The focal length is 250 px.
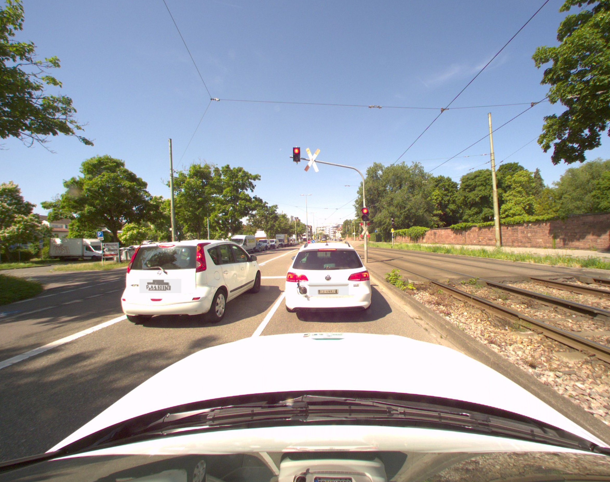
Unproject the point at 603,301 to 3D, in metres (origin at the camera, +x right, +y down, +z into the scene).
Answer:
(6.40, 1.28, 4.98)

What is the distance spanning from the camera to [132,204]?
2535cm

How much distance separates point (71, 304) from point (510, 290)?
1182cm

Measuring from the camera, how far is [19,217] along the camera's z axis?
29839 mm

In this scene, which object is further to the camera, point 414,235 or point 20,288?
point 414,235

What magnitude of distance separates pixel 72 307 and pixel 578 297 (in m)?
12.3

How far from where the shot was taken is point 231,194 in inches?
1356

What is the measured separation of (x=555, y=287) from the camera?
6.42 m

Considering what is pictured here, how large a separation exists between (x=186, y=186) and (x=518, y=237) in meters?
28.5

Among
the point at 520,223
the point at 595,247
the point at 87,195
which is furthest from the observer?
the point at 87,195

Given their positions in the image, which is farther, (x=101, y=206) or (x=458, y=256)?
(x=101, y=206)

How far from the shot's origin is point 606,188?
4609cm

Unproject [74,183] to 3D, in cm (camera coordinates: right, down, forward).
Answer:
(-1867, -461, 2164)

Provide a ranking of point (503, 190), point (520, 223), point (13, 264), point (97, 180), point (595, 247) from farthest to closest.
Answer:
point (503, 190) > point (13, 264) > point (97, 180) > point (520, 223) > point (595, 247)

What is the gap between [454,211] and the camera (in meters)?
75.6

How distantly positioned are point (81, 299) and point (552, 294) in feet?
42.6

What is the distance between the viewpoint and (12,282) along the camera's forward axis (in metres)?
9.98

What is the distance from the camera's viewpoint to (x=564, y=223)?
1413 cm

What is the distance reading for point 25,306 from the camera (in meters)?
7.76

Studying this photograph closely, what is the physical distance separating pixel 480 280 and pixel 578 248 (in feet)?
40.1

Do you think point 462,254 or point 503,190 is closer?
point 462,254

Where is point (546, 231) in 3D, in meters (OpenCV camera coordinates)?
(15.81, -0.64, 15.41)

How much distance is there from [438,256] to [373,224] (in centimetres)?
4382
